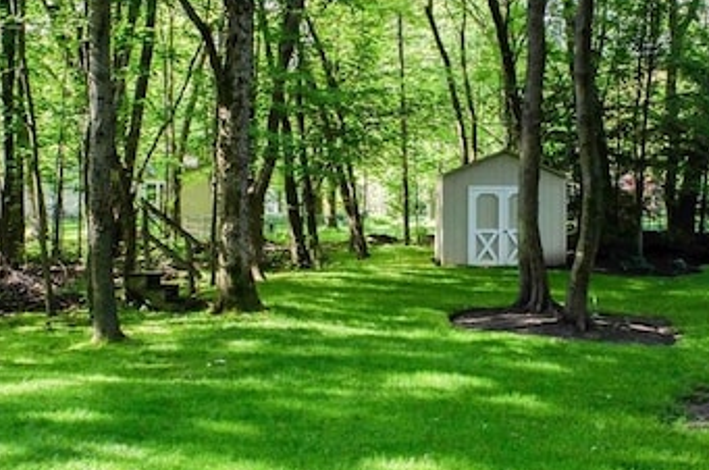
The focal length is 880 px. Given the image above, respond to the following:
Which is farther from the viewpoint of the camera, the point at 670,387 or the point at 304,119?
the point at 304,119

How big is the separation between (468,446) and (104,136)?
17.0ft

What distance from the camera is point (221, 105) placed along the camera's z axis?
37.1ft

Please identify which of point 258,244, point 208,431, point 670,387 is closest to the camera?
point 208,431

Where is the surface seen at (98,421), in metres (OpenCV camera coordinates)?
(-1.59, 1.17, 5.63)

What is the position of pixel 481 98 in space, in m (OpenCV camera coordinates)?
(3.84, -4.10, 26.51)

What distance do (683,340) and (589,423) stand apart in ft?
13.6

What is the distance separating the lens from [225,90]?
36.5ft

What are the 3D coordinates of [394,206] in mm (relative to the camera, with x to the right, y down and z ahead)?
(1573, -1100, 34730)

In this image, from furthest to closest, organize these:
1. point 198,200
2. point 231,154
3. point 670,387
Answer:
1. point 198,200
2. point 231,154
3. point 670,387

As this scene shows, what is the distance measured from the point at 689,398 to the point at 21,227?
1483 cm

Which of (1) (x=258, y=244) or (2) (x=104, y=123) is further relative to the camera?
(1) (x=258, y=244)

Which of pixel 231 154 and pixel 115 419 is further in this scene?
pixel 231 154

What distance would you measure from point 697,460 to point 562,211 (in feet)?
50.4

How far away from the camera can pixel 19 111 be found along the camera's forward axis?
13.0 metres

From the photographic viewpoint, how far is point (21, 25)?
11.5 m

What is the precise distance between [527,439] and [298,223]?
14.3 m

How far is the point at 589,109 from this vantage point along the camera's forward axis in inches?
375

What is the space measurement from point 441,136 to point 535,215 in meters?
17.4

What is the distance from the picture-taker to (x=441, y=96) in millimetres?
25666

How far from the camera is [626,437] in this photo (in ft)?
17.7

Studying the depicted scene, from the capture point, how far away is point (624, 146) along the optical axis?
65.4 feet

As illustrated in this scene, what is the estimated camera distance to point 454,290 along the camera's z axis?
563 inches
